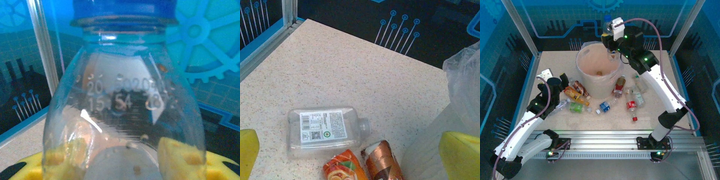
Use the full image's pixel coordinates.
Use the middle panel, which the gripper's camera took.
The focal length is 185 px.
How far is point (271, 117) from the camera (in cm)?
39.0
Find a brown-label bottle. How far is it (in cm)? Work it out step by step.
Location: (383, 167)
Endpoints: (368, 171), (397, 162)
Size in the image = √((397 - 368)² + (171 - 162)²) = 30 px
True size ≈ 5.4 cm
Distance = focal length · true size / size in the image = 185 · 5.4 / 30 = 33.3 cm
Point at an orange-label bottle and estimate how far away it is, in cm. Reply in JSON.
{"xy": [341, 172], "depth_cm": 29.3}
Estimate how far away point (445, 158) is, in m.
0.09
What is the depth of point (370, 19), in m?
0.59
